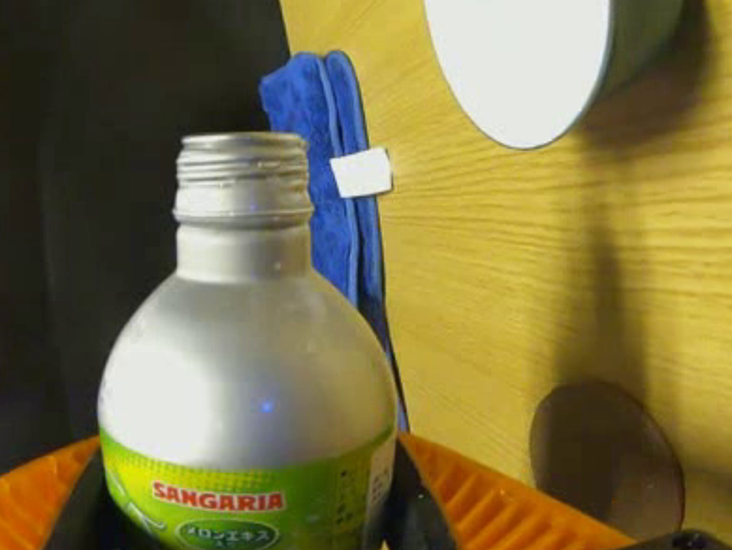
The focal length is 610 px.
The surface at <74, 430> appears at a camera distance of 379 mm.
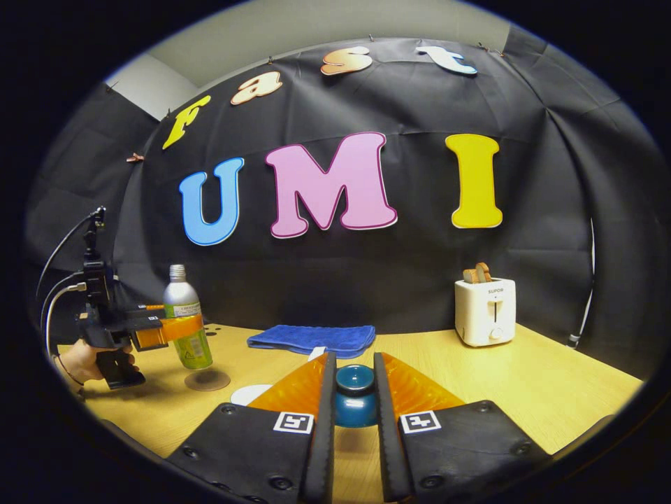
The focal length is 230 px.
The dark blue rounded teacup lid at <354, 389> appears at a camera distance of 93 mm.
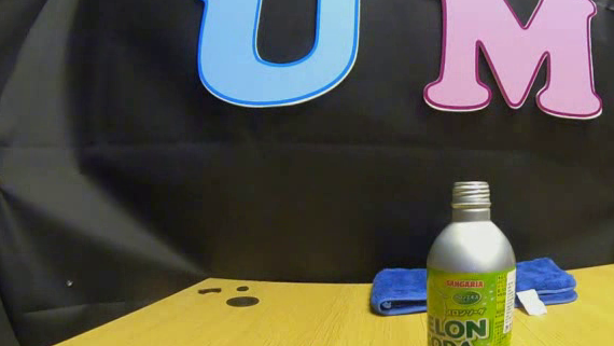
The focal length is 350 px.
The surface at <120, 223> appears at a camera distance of 548 mm.
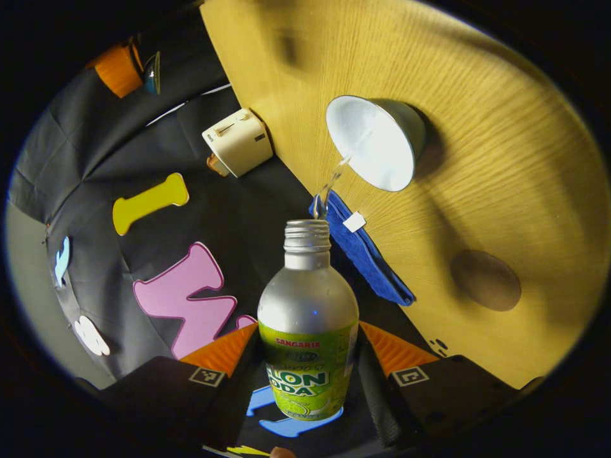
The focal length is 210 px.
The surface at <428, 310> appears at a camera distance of 308 mm.
